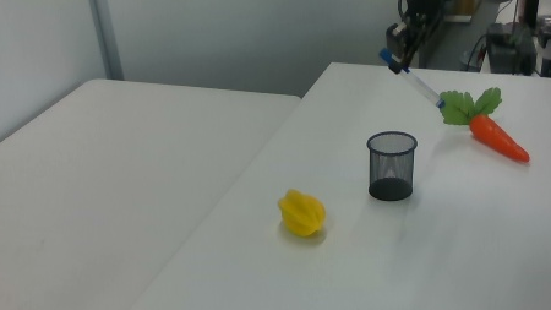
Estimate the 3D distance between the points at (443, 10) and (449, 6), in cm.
1.2
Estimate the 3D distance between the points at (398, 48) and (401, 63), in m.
0.060
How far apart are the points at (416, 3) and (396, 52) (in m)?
0.090
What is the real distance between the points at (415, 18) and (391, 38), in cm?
4.7
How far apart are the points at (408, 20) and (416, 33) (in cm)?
3.2
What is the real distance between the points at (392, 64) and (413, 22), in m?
0.100
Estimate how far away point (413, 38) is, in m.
1.174
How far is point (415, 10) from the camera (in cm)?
112.5
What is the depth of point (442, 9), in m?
1.118
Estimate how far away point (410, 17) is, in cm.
113.9
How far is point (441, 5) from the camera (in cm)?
111.1
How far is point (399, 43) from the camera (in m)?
1.151
